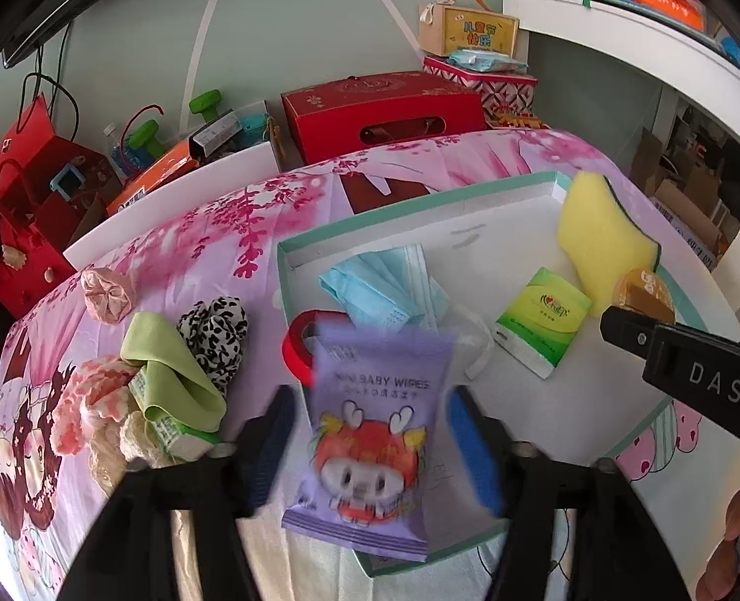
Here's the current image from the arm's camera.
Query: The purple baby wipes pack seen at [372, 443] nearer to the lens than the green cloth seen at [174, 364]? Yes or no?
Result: Yes.
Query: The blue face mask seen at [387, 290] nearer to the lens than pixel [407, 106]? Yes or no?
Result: Yes.
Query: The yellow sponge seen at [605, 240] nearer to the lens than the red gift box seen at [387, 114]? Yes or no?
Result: Yes.
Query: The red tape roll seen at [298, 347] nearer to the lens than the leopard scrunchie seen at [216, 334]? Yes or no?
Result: Yes.
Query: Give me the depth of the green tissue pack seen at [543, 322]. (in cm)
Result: 16.3 centimeters.
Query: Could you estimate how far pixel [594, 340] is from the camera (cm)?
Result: 17.4 centimeters.
